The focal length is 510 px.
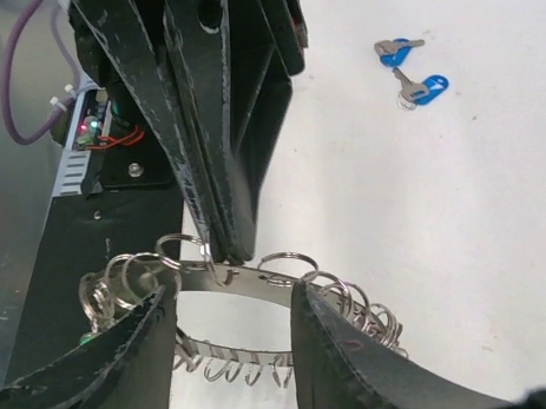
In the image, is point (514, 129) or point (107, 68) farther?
point (514, 129)

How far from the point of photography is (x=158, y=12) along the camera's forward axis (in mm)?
160

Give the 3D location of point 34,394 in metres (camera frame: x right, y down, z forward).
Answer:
(-0.035, 0.027, 0.070)

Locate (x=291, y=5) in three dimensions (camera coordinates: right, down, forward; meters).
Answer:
(0.007, -0.079, 0.208)

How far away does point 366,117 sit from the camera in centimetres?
50.4

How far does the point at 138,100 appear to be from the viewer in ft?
0.549

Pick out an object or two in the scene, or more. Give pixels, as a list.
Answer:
- keyring [262, 281]

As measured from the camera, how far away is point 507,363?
1.165 feet

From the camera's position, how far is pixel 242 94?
0.611ft

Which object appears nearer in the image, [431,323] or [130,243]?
[431,323]

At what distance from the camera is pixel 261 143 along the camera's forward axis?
0.659 ft

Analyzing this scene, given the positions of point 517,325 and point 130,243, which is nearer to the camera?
point 517,325

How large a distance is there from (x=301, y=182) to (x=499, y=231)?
16.7cm

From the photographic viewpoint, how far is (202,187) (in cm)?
17.3

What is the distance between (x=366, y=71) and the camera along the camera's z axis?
0.544m

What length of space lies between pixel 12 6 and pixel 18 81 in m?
0.162

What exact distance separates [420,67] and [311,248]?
24.7 centimetres

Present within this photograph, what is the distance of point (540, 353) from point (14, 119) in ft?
1.737
